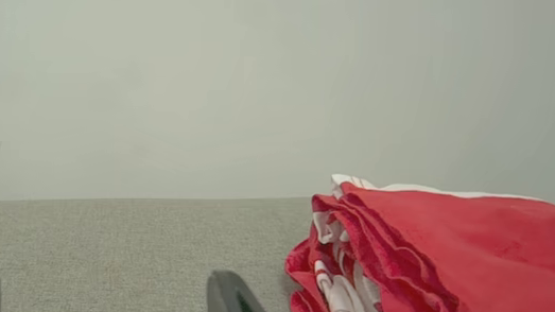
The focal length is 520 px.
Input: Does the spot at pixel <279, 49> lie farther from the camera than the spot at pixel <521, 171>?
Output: No.
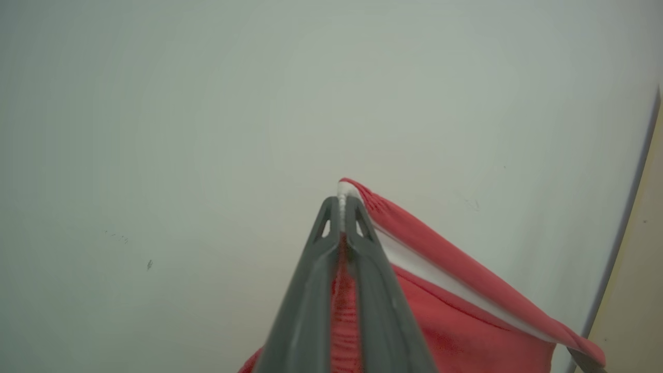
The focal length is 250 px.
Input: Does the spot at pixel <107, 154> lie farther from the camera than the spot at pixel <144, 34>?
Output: No.
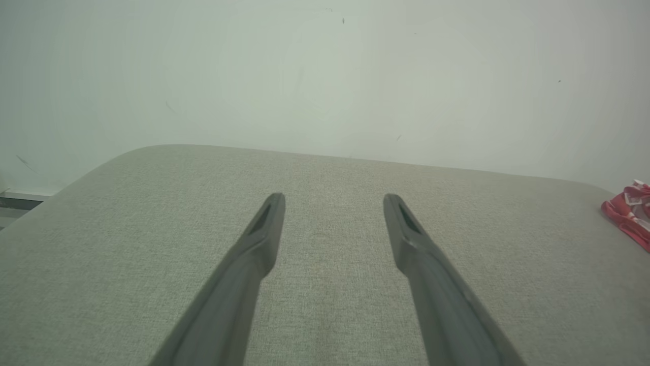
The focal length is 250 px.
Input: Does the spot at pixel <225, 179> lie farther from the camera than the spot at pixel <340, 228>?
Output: Yes.
